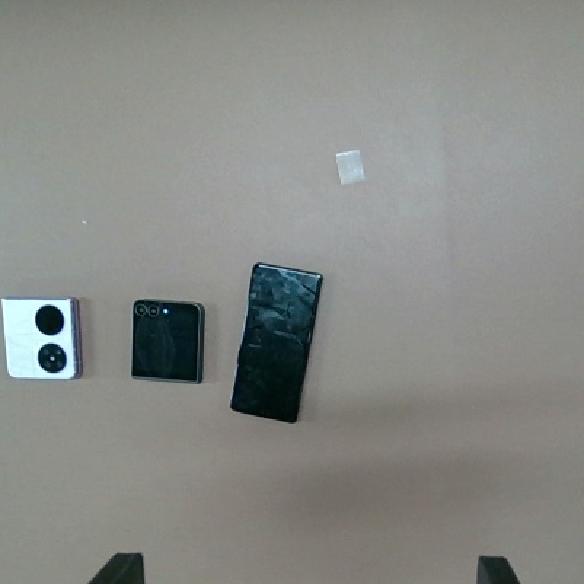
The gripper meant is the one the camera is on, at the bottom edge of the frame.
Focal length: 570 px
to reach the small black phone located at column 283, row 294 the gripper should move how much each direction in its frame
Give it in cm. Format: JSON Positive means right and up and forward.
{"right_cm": -5.6, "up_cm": 8.8, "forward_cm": 41.6}
